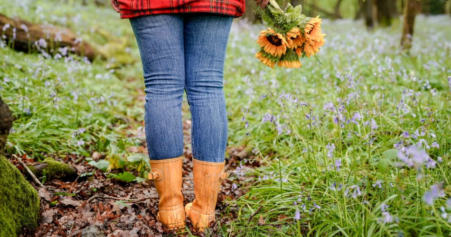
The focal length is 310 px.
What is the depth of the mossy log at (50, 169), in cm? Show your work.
Opposite edges: (29, 168), (76, 169)
Physical span ≈ 30.1 cm
Apparent span = sqrt((76 - 29)^2 + (169 - 168)^2) = 47 px
Distance = focal length * physical span / apparent span = 310 * 30.1 / 47 = 198.5 cm
